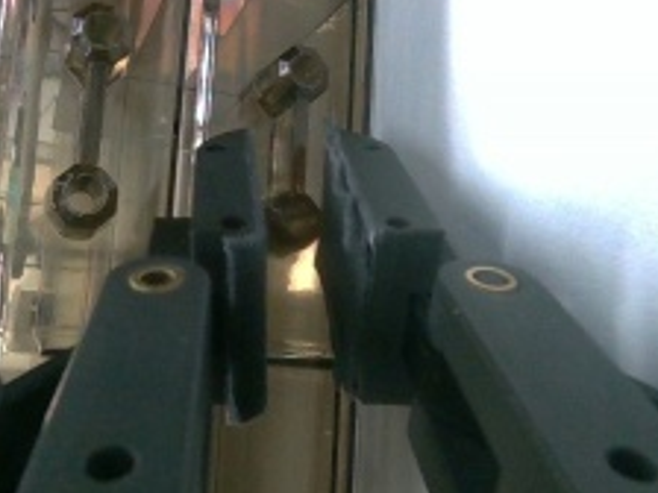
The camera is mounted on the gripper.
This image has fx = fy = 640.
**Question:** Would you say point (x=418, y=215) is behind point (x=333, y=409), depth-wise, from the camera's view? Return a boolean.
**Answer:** False

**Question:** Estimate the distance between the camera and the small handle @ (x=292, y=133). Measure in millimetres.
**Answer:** Estimated at 103mm.

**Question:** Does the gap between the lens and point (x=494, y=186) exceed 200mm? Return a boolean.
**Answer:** False

